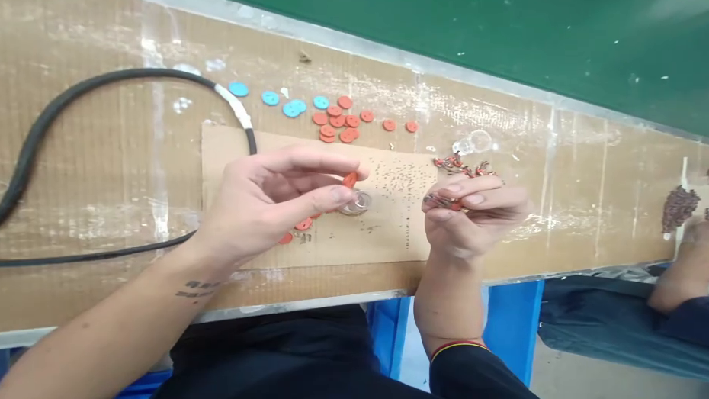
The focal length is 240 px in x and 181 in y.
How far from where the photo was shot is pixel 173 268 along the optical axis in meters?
0.144

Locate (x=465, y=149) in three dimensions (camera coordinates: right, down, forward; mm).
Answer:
(153, -89, 361)

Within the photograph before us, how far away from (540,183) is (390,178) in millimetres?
303

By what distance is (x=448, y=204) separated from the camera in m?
0.163

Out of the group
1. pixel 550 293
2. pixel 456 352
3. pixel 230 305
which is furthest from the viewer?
pixel 550 293

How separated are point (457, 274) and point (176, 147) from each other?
1.080ft

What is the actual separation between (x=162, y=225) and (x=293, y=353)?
266 millimetres

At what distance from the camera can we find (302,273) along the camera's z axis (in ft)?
0.858

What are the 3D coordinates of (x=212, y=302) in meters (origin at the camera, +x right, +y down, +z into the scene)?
(-0.150, 0.142, 0.224)

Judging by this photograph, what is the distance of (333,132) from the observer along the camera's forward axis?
0.965ft

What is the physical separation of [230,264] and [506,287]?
2.474 ft

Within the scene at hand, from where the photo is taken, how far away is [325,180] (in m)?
0.187

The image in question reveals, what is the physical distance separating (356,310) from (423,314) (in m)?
0.168

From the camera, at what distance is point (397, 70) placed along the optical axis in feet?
1.143

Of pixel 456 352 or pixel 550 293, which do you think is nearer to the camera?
pixel 456 352

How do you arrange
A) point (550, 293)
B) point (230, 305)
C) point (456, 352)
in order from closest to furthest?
point (230, 305) < point (456, 352) < point (550, 293)

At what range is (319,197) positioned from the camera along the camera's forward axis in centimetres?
14.9

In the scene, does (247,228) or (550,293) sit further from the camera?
(550,293)

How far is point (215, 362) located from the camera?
0.248m

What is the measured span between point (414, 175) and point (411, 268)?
0.551 feet

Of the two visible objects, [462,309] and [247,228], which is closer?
[247,228]

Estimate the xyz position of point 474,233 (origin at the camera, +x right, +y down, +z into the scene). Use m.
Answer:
(0.092, 0.034, 0.185)

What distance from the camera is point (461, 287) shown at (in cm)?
25.4
